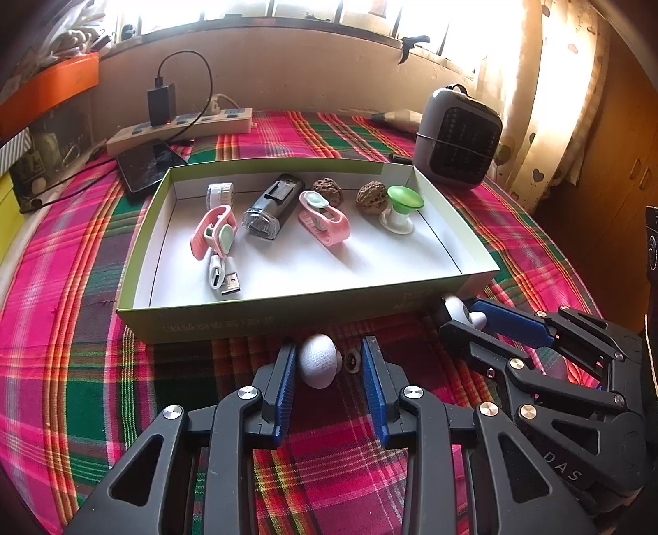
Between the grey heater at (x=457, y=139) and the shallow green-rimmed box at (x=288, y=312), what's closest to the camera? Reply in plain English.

The shallow green-rimmed box.

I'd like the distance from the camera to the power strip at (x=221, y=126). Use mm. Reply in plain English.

304 mm, roughly.

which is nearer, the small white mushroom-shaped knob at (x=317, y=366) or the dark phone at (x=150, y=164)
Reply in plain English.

The small white mushroom-shaped knob is nearer the lens.

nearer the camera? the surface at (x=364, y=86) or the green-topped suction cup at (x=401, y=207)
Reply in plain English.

The green-topped suction cup at (x=401, y=207), it seems.

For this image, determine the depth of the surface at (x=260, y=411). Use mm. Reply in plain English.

Close to 74 mm.

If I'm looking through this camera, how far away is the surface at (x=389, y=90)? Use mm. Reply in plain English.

Somewhere near 465 mm.

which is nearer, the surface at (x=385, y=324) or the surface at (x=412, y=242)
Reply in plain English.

Closer: the surface at (x=385, y=324)

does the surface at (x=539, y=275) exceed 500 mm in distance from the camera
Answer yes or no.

no

